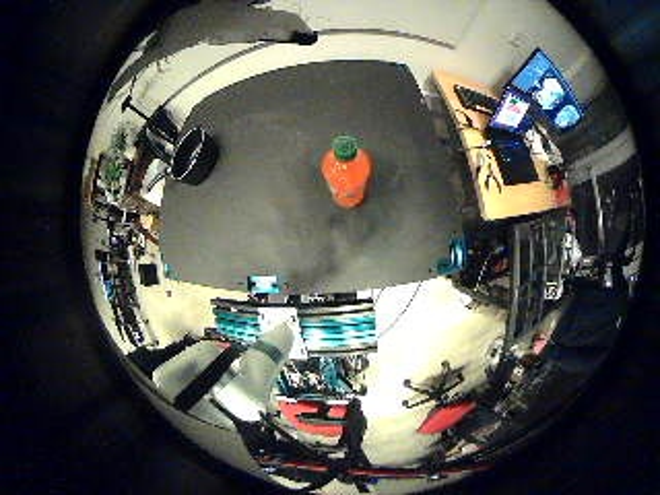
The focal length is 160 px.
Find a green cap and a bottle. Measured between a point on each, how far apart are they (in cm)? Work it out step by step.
Green cap: at (345, 145), depth ~ 17.7 cm
Bottle: at (347, 166), depth ~ 20.1 cm
Offset in the image plane ~ 1.9 cm
Depth offset = 20.1 - 17.7 = 2.4 cm
Distance = sqrt(offset in the image plane**2 + depth offset**2) = sqrt(1.9**2 + 2.4**2) = 3.1 cm
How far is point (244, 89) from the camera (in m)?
0.47
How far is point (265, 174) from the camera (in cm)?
39.6
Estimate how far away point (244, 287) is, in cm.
33.7
